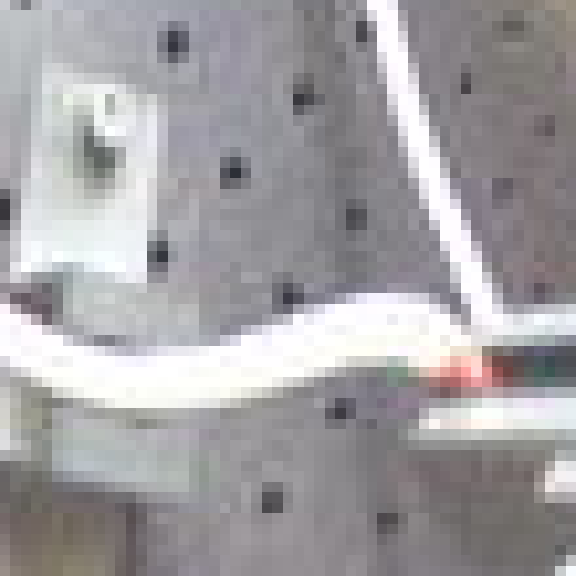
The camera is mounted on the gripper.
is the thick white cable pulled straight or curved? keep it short curved, in a gentle S
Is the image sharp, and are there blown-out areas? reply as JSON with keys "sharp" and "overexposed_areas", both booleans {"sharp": false, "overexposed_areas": true}
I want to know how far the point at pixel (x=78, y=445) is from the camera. Approximately 17.4 centimetres
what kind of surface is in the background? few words grey perforated panel
